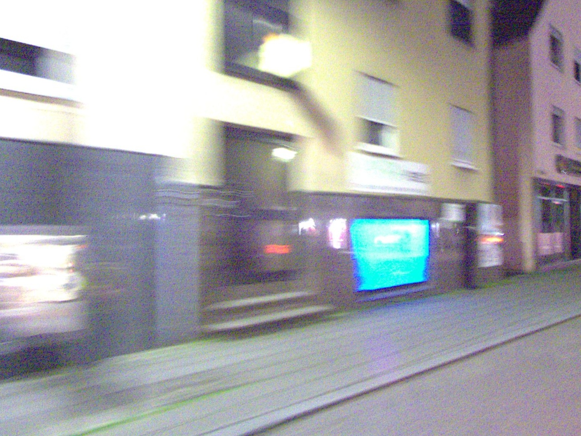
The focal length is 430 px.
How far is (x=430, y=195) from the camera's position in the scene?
9244 millimetres

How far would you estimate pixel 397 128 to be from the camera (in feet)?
28.0

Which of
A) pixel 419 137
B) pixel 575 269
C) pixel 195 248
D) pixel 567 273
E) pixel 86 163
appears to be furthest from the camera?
pixel 575 269

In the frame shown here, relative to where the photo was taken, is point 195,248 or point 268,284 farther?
point 268,284

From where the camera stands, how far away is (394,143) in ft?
28.0

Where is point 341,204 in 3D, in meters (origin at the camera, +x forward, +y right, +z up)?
(7.25, 0.88, 0.22)

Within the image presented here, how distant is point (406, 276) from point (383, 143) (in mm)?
2730

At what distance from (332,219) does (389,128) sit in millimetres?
2654

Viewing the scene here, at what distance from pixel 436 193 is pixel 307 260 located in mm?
4026

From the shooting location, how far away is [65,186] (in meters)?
4.57

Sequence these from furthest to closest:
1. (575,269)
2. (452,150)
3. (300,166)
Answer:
(575,269) > (452,150) > (300,166)

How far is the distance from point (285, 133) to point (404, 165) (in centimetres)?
299

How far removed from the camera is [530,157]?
525 inches

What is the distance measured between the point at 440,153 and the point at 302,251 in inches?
179

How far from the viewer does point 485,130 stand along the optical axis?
11.0m

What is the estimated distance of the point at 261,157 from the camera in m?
7.96

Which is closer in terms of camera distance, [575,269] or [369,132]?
[369,132]

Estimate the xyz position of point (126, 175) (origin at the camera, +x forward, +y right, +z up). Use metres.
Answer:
(5.04, -1.86, 0.46)

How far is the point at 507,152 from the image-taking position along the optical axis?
13.9 m

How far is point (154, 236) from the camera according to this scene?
5.22 m

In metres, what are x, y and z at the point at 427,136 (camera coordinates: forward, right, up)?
(9.16, 2.97, 1.70)

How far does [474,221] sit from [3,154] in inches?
379

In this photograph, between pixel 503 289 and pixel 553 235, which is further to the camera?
pixel 553 235
